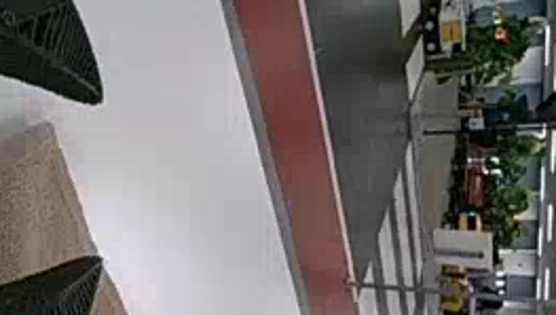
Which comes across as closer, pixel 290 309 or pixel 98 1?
pixel 98 1

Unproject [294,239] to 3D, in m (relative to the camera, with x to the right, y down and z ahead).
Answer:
(0.104, 0.527, 2.898)

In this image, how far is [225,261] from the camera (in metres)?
0.49

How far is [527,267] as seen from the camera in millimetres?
14952

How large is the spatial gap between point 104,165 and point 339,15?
3.69 metres

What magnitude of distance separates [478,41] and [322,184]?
702.3 centimetres

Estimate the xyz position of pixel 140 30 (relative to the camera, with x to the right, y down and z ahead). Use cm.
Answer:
(-11.6, -10.7, 38.9)

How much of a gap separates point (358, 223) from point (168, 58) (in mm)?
3816

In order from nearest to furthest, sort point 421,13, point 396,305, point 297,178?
point 297,178
point 396,305
point 421,13

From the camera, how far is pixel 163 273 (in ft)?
1.35

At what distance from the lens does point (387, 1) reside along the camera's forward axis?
5561mm

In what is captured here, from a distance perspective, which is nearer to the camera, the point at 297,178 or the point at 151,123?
the point at 151,123

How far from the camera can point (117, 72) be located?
36.6 cm

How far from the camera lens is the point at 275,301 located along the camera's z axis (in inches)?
22.99

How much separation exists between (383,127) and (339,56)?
5.243 feet

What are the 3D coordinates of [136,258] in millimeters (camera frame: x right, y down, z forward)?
(-121, 87, 383)

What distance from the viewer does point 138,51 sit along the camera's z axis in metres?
0.39

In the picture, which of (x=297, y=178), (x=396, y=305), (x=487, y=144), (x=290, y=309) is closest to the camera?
(x=290, y=309)

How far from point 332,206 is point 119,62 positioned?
10.515ft

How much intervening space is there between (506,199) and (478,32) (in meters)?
4.08

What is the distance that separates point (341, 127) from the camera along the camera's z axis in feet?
12.35

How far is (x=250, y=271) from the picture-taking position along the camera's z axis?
0.53 metres

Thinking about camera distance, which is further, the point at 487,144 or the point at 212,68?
the point at 487,144
